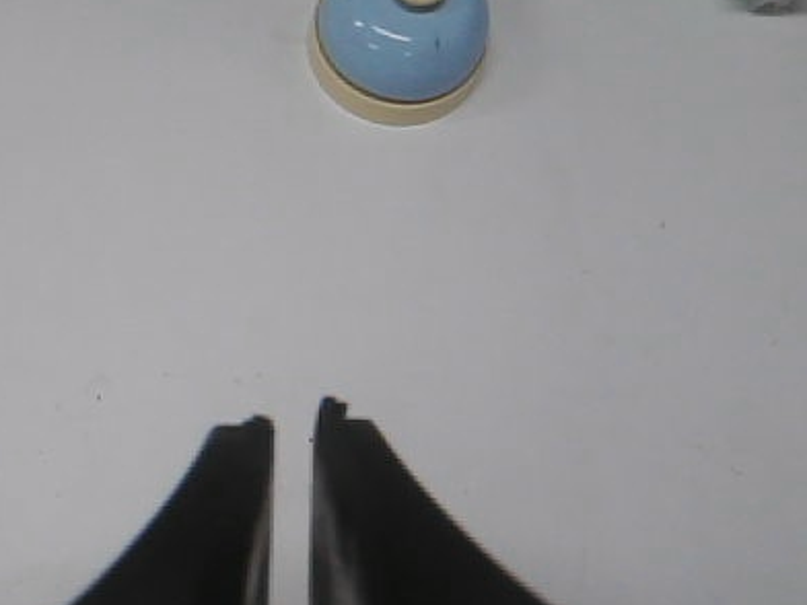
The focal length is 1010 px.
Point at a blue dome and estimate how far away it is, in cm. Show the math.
Location: (398, 52)
Endpoints: (318, 19), (486, 19)
Size in the image = 486 - 318 = 168 px
Physical size ≈ 5.7 cm
Depth = focal length × physical size / size in the image = 1010 × 5.7 / 168 = 34.3 cm
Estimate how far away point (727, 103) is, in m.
0.370
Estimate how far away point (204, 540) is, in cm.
9.0
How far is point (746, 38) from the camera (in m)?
0.380
